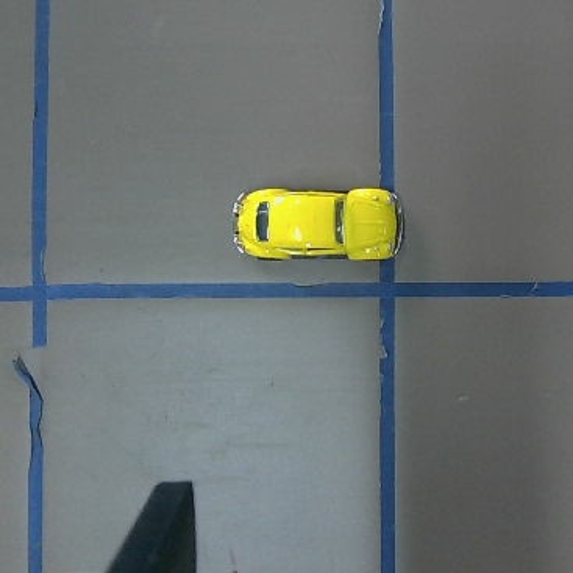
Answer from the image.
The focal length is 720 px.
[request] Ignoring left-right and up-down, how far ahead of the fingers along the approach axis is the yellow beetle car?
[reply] 30.8 cm.
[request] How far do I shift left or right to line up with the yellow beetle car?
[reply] Left: 6.1 cm.
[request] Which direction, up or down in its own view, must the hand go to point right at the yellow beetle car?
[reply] Up.
